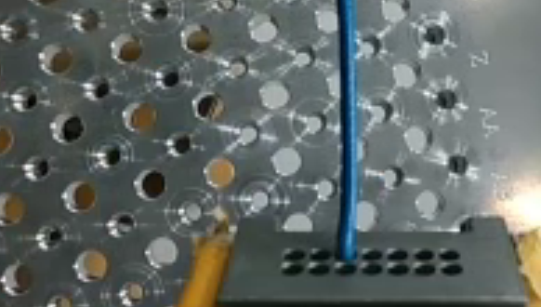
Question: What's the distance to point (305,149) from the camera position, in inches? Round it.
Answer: 10

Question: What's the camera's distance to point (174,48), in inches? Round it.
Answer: 10

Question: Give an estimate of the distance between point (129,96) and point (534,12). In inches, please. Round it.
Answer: 5

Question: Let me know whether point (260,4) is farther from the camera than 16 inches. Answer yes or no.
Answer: No.

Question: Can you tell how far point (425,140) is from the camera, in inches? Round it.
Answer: 10

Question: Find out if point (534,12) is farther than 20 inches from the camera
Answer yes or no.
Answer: No.

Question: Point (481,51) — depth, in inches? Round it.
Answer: 10

